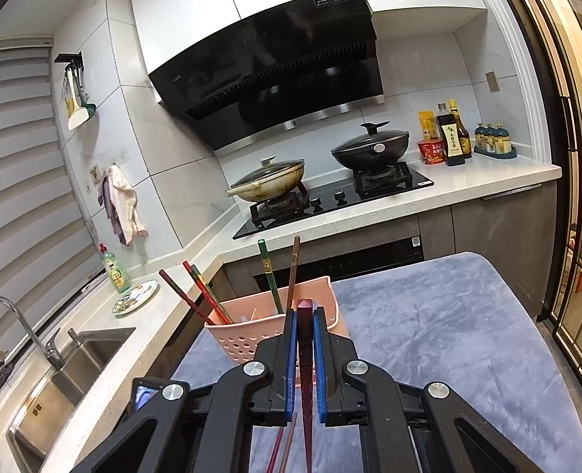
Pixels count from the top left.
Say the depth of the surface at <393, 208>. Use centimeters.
~73.7 cm.

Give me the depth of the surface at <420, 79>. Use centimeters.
~102.7 cm.

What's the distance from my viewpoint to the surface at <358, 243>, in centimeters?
~81.1 cm.

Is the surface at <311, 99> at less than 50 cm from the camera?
No.

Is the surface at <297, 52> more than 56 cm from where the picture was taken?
Yes.

